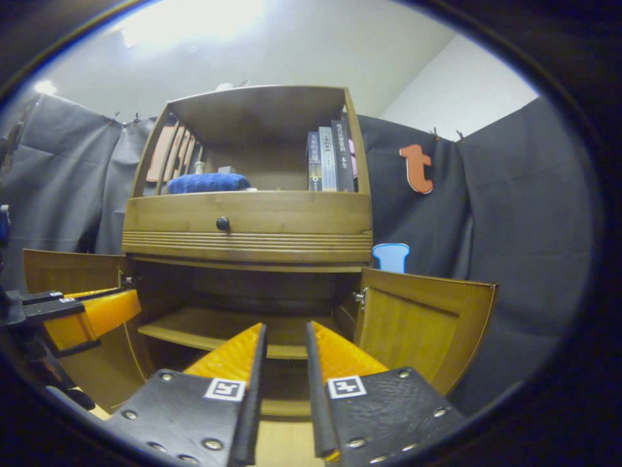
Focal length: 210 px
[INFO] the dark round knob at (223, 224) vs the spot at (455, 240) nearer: the dark round knob at (223, 224)
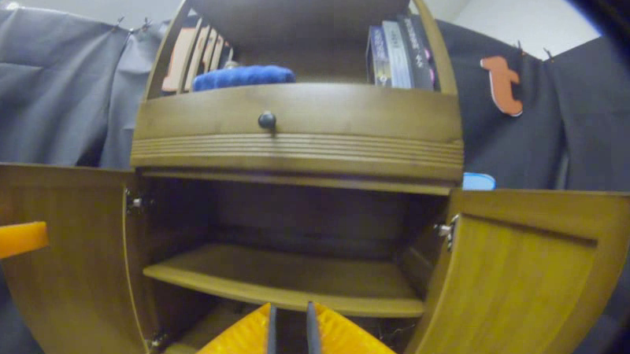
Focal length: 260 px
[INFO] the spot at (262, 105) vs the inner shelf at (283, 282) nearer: the spot at (262, 105)
